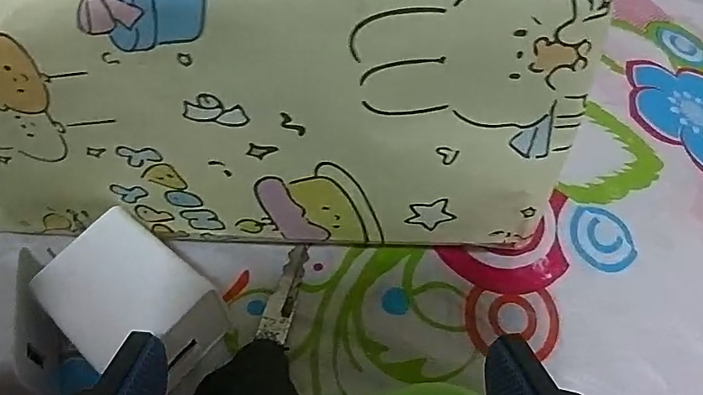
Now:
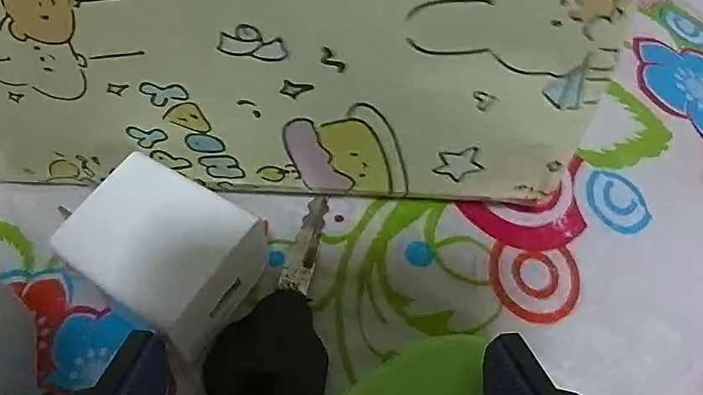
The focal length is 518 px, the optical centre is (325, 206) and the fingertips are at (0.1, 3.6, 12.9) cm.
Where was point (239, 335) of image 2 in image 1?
[218, 383]
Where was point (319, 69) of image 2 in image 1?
[280, 132]
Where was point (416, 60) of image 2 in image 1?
[374, 121]
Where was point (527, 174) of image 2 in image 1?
[501, 220]
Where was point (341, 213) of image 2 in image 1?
[320, 261]
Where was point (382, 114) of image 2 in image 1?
[347, 171]
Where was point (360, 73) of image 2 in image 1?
[320, 135]
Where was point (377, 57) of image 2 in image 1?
[335, 119]
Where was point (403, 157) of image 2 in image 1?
[373, 209]
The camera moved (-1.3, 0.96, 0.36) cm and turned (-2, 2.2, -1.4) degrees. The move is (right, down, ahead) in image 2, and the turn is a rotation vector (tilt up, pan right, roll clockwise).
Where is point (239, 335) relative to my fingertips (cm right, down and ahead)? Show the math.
In image 1: (218, 383)
Lens distortion: too large to triangulate
Estimated depth ≈ 13.0 cm
Right of the camera = (x − centre x) × depth ÷ focal length = (239 − 325) × 13.0 ÷ 518 = -2.2 cm
Down from the camera = (y − centre y) × depth ÷ focal length = (335 − 206) × 13.0 ÷ 518 = 3.2 cm
Offset = (right, down, depth) − fingertips = (-2.2, 3.2, 13.0) − (0.1, 3.6, 12.9) = (-2.3, -0.4, 0.1) cm
Between the fingers? maybe
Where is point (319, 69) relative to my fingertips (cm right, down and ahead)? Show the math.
In image 1: (280, 132)
Lens distortion: small
Corrected for the turn = (280, 132) rotated by (2, -2.2, 1.4) degrees = (262, 112)
Disparity in x = 262 − 319 = -57 px
Pixels from centre = 262 − 325 = -63 px
Depth = (focal length × move right − pixels from centre × move ahead) ÷ disparity = (518 × (-1.3) − (-63) × 0.36) ÷ (-57) = (-673.4 − (-22.68)) ÷ (-57) = -650.72 ÷ (-57) = 11.4 cm
Right of the camera = (x − centre x) × depth ÷ focal length = (319 − 325) × 11.4 ÷ 518 = -0.1 cm
Down from the camera = (y − centre y) × depth ÷ focal length = (69 − 206) × 11.4 ÷ 518 = -3.0 cm
Offset = (right, down, depth) − fingertips = (-0.1, -3.0, 11.4) − (0.1, 3.6, 12.9) = (-0.2, -6.6, -1.5) cm
Between the fingers? no
